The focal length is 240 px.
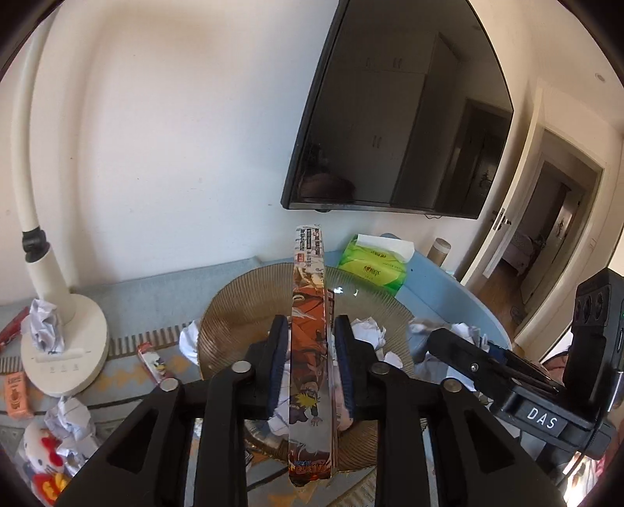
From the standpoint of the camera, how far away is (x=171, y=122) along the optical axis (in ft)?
0.717

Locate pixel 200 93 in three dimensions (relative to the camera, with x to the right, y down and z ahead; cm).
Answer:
(-13.2, -20.3, 21.7)

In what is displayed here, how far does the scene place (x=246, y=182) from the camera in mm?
335

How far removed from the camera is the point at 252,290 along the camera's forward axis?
0.964 feet

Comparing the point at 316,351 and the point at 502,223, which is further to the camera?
the point at 502,223

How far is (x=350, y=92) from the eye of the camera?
22.3 cm

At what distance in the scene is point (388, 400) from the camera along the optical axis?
0.062 metres

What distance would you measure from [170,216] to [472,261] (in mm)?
2003

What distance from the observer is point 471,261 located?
1.612 metres

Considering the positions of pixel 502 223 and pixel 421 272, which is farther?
pixel 502 223

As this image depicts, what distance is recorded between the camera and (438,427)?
54 mm

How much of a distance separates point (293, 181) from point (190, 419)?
9.69 inches

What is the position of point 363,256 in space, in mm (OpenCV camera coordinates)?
(103, -8, 454)

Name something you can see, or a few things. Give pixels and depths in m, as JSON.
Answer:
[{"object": "wrapper", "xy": [310, 351], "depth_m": 0.104}, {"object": "bowl", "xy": [234, 312], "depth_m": 0.269}]

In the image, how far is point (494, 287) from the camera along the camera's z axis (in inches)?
101.49

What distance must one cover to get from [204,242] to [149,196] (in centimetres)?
11.9

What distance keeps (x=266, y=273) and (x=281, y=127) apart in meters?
0.212

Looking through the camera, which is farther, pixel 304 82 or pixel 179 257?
pixel 179 257
